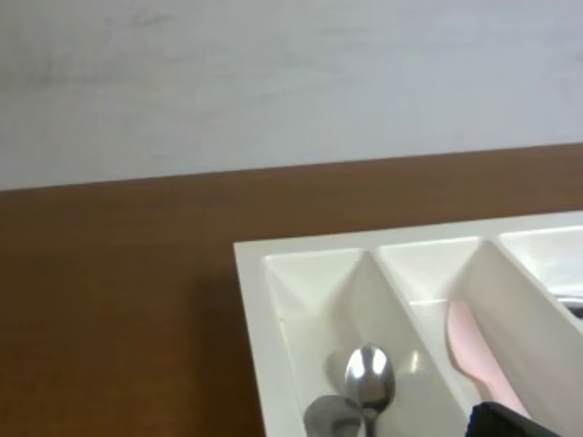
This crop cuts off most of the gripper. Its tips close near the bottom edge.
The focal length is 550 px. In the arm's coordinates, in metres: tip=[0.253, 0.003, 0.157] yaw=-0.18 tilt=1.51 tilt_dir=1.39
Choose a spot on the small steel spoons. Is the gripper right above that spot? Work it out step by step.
Small steel spoons: at (367, 379)
Going straight down, the gripper lands: below the picture
Error right in the picture: about 0.078 m
Error up in the picture: about 0.162 m
Picture right, in the arm's axes = (cos(yaw), sin(yaw)) = (cos(-0.18), sin(-0.18)) = (0.984, -0.179)
Picture up, in the arm's axes = (-sin(yaw), cos(yaw)) = (0.179, 0.984)
Move = error right * picture right + error up * picture up = 0.078 * (0.984, -0.179) + 0.162 * (0.179, 0.984) = (0.106, 0.145) m
New position = tip + move = (0.253, 0.003) + (0.106, 0.145) = (0.359, 0.148) m
Distance to move = sqrt(0.106^2 + 0.145^2) = 0.180 m
Lined up (within 0.02 m)? 0.180 >= 0.02, so no
